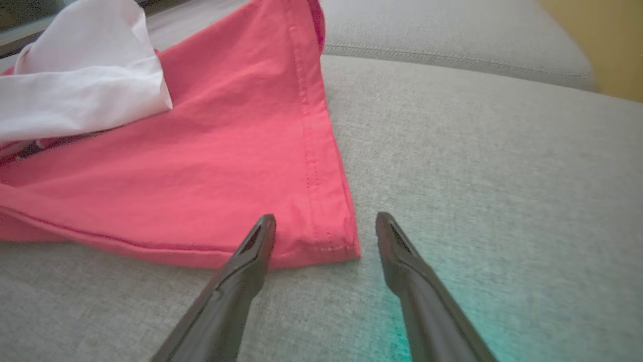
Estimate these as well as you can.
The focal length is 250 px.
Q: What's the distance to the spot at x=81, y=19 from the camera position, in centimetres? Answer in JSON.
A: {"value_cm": 14.6}
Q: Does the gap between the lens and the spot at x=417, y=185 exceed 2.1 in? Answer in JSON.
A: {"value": true}
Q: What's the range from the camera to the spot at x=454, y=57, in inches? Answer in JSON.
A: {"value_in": 14.6}
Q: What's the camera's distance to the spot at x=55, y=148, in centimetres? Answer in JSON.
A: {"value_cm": 14.2}
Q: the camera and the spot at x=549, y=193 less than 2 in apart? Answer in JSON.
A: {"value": false}
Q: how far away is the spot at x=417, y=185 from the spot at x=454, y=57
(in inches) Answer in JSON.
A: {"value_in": 14.0}
